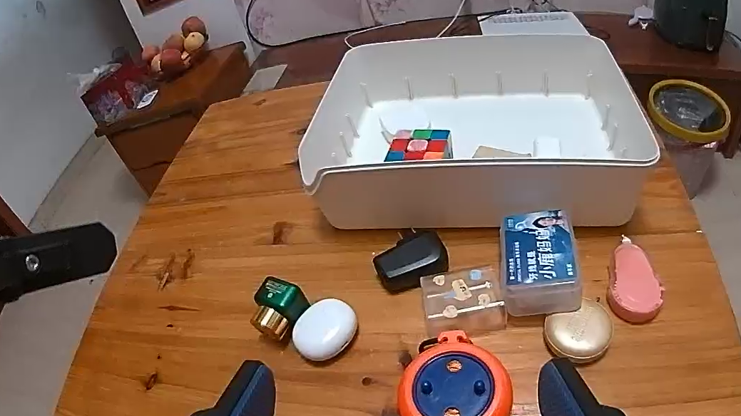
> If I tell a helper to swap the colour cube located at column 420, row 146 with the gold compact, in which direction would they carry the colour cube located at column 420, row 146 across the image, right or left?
right
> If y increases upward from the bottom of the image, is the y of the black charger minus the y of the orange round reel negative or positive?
positive
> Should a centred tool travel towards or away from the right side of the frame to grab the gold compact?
towards
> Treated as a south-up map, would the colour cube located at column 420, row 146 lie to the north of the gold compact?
no
